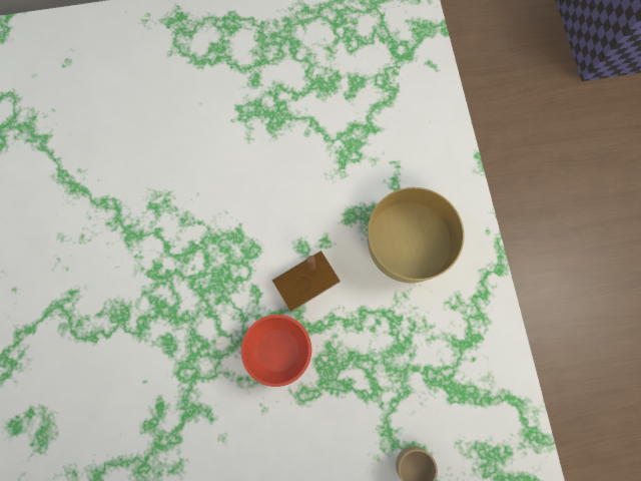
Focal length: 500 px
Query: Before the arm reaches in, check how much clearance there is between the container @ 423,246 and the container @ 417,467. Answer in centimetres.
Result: 18.6
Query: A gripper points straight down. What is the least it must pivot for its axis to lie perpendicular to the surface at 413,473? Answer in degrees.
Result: 0
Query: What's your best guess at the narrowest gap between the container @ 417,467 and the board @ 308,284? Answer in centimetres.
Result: 20.2
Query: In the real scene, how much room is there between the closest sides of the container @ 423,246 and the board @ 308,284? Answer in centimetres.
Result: 4.8
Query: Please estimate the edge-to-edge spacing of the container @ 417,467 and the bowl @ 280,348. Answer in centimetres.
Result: 14.1
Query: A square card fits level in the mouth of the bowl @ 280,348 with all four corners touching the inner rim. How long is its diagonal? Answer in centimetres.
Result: 7.4
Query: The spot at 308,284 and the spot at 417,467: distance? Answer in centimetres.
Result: 24.3
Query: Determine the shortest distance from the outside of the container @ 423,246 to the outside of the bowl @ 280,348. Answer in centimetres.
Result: 11.5
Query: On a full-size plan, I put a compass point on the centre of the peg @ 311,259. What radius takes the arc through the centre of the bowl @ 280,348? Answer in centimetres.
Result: 10.8
